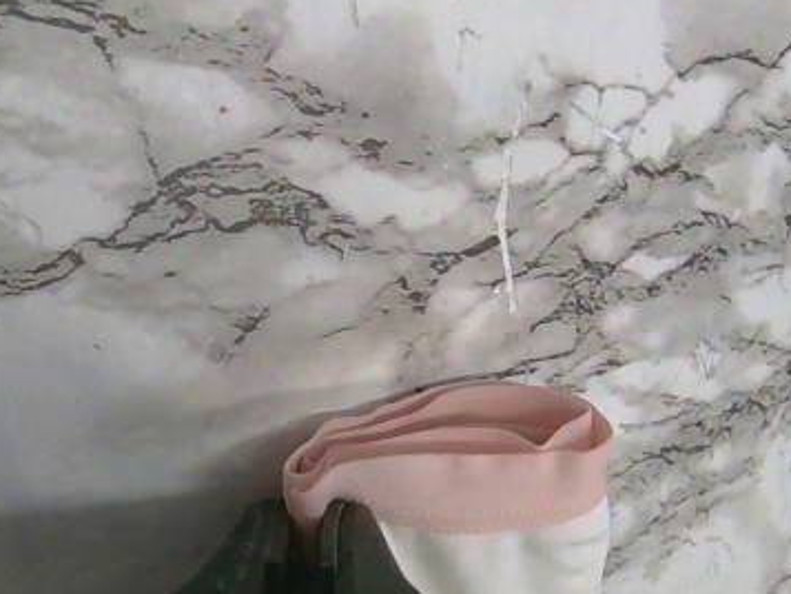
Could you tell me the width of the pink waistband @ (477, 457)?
2.7 cm
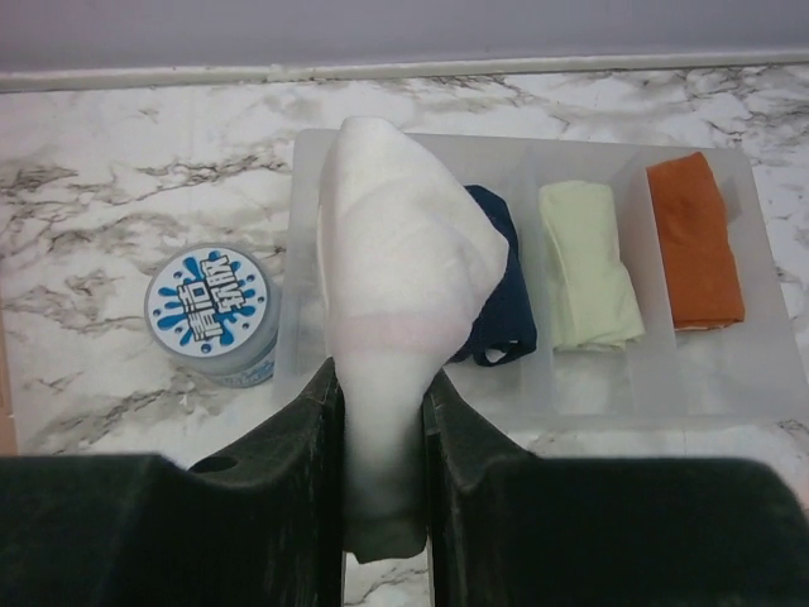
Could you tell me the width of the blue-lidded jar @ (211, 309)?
6.5 cm
